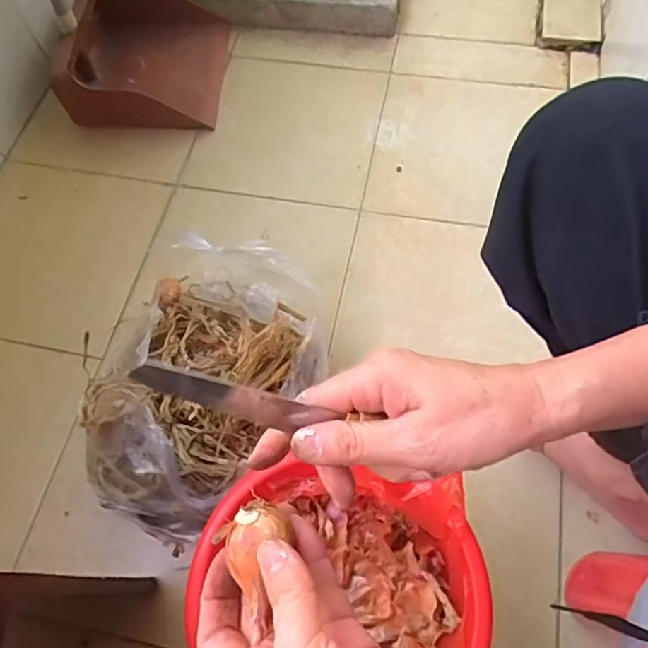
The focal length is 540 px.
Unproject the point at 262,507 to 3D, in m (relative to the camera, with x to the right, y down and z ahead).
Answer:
(-0.029, 0.088, 0.262)

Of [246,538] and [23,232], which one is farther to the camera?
[23,232]

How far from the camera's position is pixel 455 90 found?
0.924m

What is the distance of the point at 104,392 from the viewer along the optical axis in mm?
577

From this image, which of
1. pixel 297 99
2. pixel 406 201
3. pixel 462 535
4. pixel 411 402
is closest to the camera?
pixel 411 402

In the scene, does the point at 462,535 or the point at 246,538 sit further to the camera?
the point at 462,535

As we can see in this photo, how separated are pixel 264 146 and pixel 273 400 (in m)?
0.721

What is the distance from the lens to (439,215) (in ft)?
2.625

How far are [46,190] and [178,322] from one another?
1.312ft

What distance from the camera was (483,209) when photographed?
787 millimetres

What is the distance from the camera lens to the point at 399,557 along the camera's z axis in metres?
0.465

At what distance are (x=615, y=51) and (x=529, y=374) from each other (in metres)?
0.916

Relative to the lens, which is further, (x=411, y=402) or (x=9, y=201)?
(x=9, y=201)

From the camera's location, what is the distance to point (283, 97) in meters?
0.925

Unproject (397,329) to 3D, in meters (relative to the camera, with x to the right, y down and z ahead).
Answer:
(0.099, 0.007, 0.730)

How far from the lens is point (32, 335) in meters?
0.763

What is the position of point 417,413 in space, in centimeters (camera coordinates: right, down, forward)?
(4.3, 4.1, 24.9)

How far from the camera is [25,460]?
69.1cm

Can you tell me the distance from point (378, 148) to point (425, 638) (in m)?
0.686

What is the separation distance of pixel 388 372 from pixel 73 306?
2.150 ft

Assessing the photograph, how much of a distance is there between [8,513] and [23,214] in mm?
454

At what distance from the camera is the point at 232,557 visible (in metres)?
0.253

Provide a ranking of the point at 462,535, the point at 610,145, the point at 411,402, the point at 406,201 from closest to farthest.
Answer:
1. the point at 411,402
2. the point at 610,145
3. the point at 462,535
4. the point at 406,201
